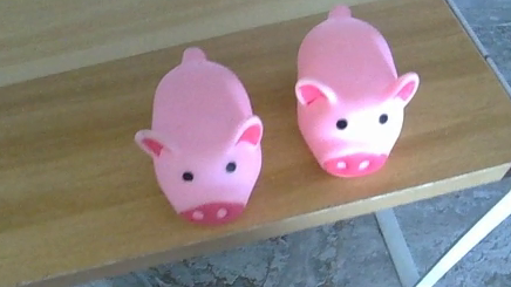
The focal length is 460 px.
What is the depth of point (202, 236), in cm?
13.4
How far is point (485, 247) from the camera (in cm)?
28.7
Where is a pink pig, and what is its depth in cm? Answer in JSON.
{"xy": [353, 97], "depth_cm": 12.2}
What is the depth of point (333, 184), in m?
0.137
